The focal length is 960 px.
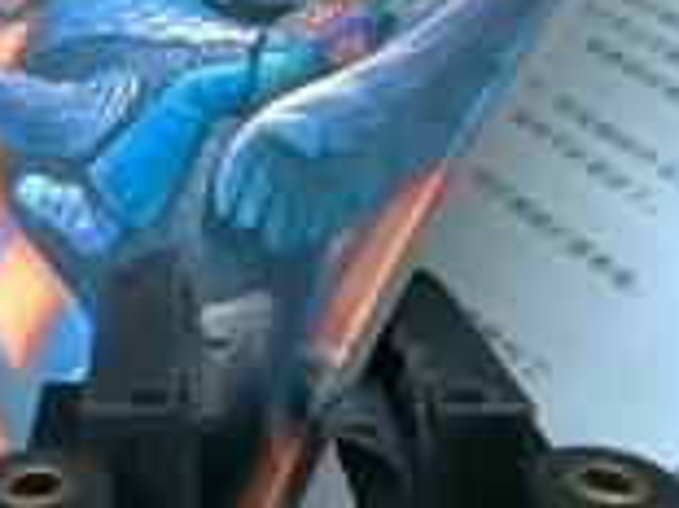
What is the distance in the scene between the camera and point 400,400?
84 millimetres

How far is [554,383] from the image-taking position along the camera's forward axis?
144mm

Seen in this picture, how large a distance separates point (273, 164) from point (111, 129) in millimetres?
37

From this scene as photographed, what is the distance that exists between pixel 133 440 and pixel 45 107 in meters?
0.10

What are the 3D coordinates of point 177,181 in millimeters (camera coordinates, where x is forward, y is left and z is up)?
(135, 23, 10)

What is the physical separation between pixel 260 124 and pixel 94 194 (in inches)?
1.04

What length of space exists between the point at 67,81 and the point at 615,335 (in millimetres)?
96

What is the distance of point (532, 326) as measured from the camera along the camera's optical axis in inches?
5.90

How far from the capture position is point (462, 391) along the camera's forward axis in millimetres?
78

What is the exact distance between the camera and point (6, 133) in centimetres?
15.0

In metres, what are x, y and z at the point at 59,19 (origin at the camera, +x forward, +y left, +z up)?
(0.166, 0.050, 0.042)

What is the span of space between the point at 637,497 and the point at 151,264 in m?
0.05

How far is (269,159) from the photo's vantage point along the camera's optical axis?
0.13m

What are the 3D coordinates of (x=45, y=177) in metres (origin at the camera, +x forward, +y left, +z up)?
(0.141, 0.045, 0.012)

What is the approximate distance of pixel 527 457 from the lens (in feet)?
0.25

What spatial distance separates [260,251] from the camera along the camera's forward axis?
0.11m

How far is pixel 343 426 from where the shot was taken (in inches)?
3.35

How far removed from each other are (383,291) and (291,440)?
0.02 meters
